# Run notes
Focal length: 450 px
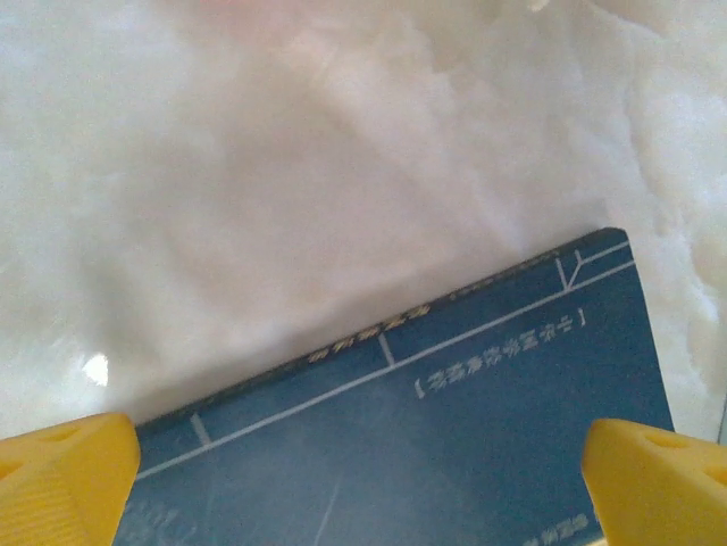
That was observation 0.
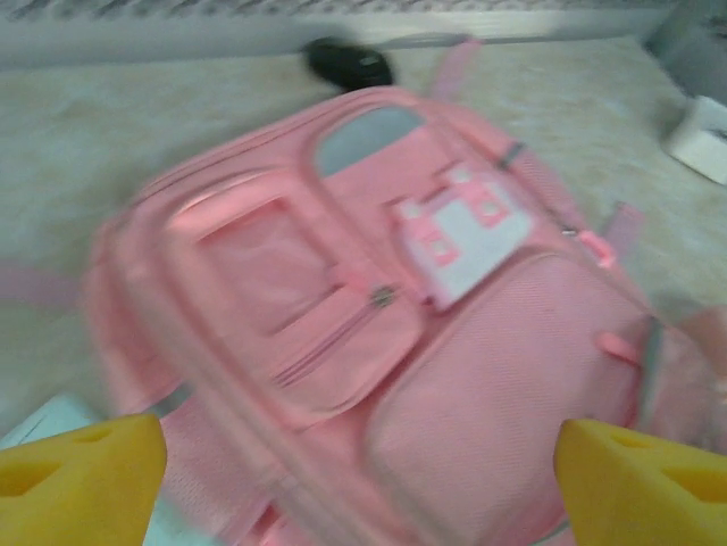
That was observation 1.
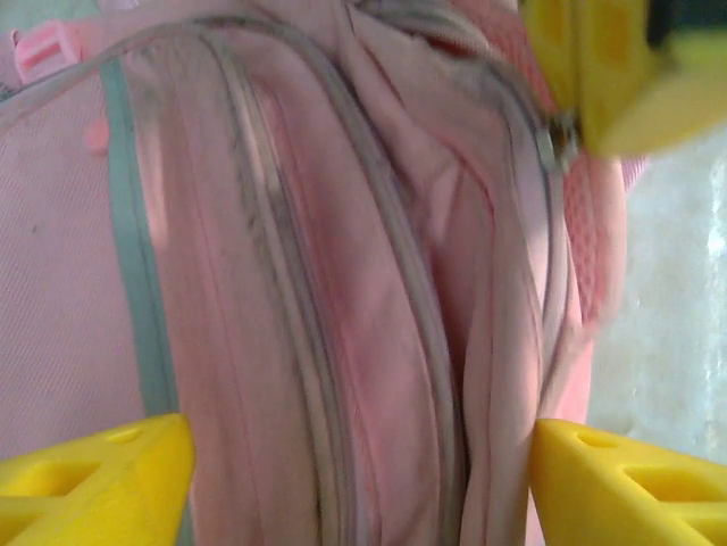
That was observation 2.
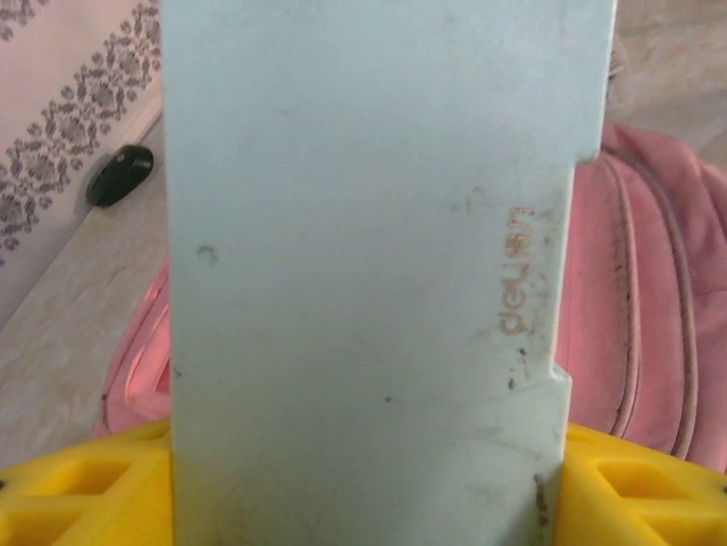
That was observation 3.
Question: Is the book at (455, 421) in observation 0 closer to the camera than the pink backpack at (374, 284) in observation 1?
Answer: yes

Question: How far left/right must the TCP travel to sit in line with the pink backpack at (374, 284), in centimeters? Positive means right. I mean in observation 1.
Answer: 1.1

